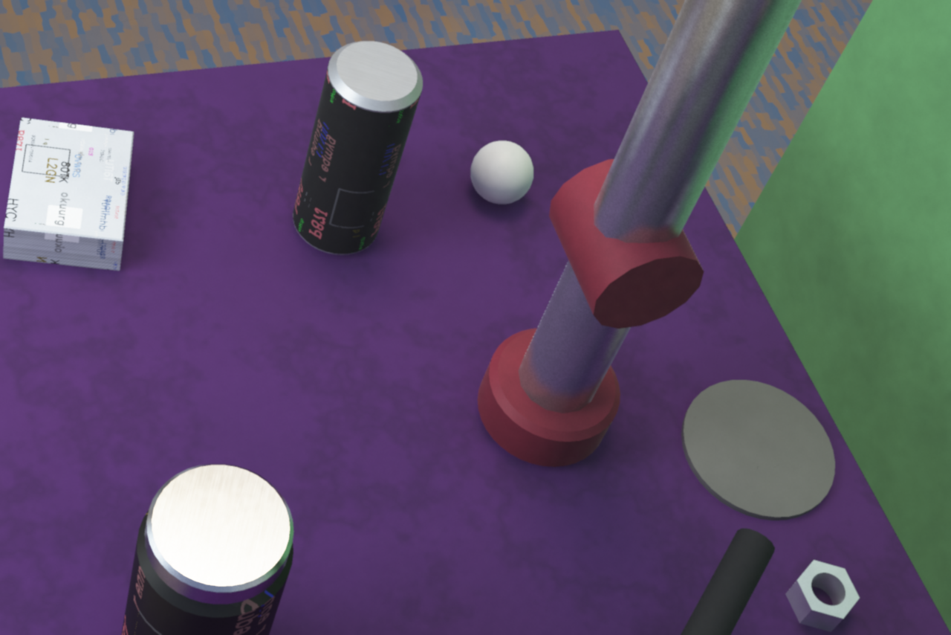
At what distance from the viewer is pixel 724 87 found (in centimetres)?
71.2

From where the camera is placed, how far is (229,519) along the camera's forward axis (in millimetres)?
703

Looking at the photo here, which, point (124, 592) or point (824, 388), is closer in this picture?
point (124, 592)

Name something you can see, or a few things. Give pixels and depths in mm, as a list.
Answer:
- jar [210,555]: 690 mm
- ball [501,172]: 1015 mm

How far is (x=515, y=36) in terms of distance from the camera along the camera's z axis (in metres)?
2.151

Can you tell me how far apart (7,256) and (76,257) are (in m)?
0.039

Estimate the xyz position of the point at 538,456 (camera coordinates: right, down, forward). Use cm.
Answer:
(3.5, 7.8, 92.2)

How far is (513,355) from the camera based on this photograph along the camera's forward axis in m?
0.931

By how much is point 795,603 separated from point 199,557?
37.5cm

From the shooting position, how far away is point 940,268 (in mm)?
1251

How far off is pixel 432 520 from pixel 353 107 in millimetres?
228

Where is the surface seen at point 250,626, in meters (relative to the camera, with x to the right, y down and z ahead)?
(-0.098, 0.135, 0.717)

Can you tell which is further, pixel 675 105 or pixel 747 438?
pixel 747 438

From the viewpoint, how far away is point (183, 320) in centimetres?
93.3

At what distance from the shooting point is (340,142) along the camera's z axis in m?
0.910

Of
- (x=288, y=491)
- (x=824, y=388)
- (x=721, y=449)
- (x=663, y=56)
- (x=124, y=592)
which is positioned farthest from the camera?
(x=824, y=388)

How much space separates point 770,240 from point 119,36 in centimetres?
90.9

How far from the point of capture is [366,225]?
96.9cm
